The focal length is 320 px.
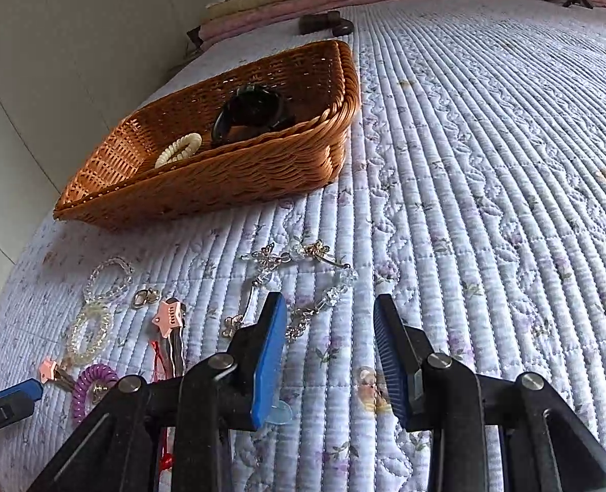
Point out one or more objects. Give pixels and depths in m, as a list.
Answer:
- wicker basket [249, 172]: 0.188 m

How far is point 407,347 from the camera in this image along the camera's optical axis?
8.6 cm

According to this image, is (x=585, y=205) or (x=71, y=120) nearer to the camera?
(x=585, y=205)

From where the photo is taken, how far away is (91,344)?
0.193 metres

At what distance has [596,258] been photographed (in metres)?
0.116

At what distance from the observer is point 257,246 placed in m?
0.203

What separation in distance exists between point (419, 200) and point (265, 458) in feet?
0.551

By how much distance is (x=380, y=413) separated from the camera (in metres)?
0.117

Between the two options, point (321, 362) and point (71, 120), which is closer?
point (321, 362)

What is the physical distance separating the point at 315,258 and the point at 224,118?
0.149 meters

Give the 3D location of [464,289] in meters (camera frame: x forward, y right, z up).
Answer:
(0.139, 0.079, -0.022)

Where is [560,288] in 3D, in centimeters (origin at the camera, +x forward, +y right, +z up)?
(11.8, 12.7, -2.4)

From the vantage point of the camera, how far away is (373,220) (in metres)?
0.188

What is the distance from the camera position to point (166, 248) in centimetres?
23.4

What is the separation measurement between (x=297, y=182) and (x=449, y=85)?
0.210 metres

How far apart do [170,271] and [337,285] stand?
125 mm

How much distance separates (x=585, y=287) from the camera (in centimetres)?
11.1

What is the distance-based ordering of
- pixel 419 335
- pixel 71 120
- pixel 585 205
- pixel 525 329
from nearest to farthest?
pixel 419 335
pixel 525 329
pixel 585 205
pixel 71 120
